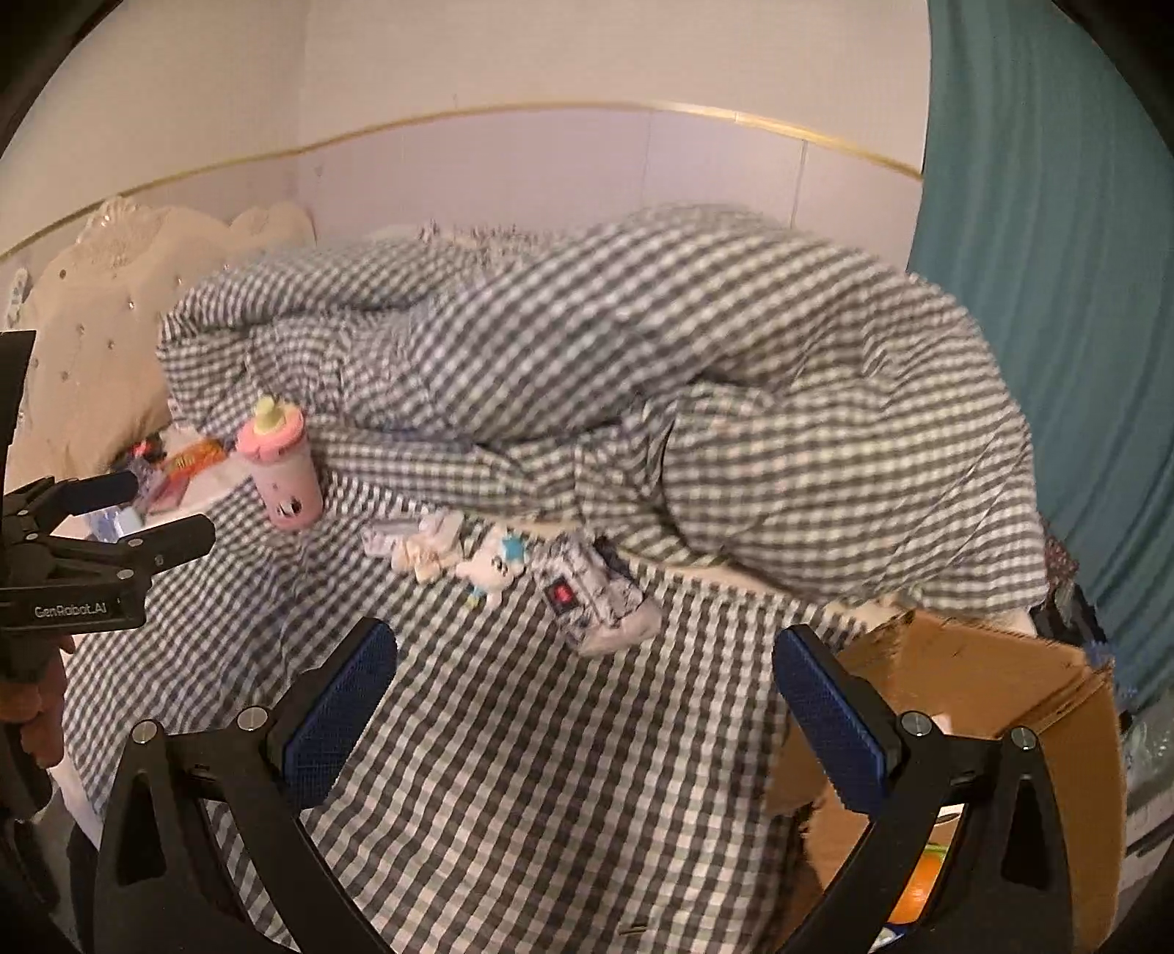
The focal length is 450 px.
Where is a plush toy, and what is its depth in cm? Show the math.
Position in the image: (499, 561)
Opposite edges: (472, 590), (520, 539)
Size in the image = √((520 − 472)² + (590 − 539)²) = 70 px
True size ≈ 6.8 cm
Depth = focal length × true size / size in the image = 450 × 6.8 / 70 = 43.7 cm
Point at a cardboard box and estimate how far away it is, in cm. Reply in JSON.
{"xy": [947, 660], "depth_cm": 23.2}
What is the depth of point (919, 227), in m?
0.80
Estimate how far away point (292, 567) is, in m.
0.42
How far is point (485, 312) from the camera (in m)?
0.37
